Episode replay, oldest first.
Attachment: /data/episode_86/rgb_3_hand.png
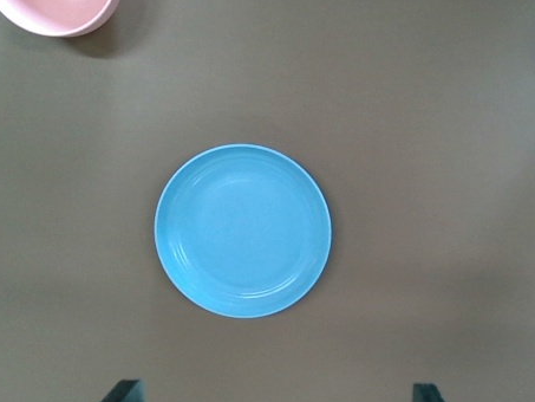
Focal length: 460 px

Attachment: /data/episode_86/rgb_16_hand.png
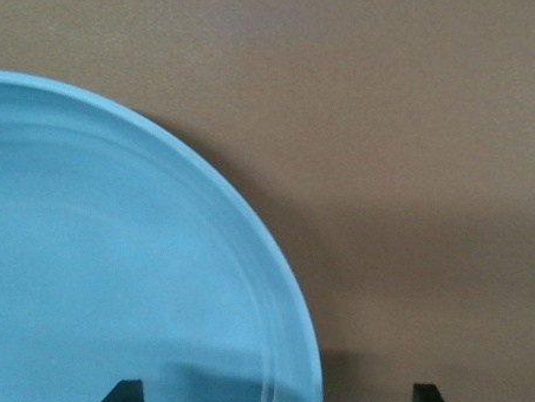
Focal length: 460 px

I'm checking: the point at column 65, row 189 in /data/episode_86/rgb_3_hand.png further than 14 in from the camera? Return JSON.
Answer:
{"result": true}
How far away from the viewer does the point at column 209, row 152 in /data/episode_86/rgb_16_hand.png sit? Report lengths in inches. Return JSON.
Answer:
{"result_in": 6.3}
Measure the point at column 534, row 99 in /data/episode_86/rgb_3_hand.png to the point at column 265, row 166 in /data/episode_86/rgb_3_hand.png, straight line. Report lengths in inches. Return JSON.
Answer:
{"result_in": 12.4}
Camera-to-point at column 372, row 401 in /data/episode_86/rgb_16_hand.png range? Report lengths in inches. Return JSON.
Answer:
{"result_in": 6.5}
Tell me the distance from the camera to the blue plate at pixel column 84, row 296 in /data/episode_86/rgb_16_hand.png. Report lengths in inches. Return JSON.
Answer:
{"result_in": 6.7}
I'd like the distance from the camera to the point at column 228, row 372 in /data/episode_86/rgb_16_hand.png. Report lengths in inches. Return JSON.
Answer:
{"result_in": 6.5}
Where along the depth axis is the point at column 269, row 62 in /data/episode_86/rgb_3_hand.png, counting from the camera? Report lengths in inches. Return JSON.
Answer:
{"result_in": 20.5}
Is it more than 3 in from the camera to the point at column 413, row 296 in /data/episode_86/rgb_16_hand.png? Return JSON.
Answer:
{"result": true}
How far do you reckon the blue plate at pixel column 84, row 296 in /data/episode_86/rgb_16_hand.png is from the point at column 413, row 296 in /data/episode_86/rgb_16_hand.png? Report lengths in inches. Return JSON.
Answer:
{"result_in": 4.7}
